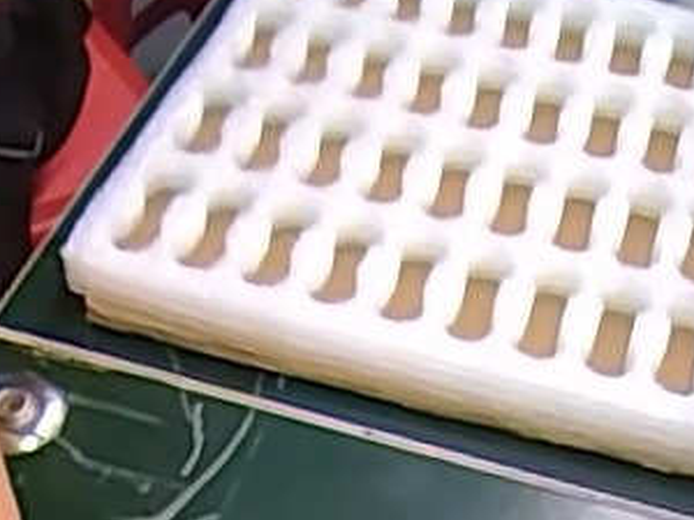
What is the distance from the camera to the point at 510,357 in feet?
1.204

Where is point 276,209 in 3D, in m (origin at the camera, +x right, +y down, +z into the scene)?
(-0.021, -0.016, 0.408)

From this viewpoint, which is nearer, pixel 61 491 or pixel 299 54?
pixel 61 491

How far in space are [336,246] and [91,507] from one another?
4.11 inches

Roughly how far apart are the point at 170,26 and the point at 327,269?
4.021 feet

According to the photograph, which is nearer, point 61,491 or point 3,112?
point 61,491

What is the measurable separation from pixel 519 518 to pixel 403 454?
3.7 cm

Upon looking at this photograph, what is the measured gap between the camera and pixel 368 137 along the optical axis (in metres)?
0.421

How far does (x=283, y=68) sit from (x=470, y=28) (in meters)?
0.072

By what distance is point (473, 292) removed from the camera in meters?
0.405

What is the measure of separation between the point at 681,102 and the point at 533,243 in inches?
3.50

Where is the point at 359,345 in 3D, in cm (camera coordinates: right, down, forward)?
(0.4, 2.4, 37.7)

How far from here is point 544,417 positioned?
14.48 inches

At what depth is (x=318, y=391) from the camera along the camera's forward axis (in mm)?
382

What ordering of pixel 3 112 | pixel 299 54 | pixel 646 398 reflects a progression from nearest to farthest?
pixel 646 398, pixel 299 54, pixel 3 112

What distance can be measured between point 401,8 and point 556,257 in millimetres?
129

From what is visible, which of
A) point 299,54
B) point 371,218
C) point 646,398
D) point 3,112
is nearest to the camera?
point 646,398

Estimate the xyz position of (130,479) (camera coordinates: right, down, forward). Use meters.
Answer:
(-0.057, 0.058, 0.364)

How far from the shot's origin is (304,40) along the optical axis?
1.499 ft

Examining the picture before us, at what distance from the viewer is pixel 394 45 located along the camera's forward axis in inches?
18.13

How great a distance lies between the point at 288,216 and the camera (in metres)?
0.411

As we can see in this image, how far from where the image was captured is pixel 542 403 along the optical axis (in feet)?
1.199
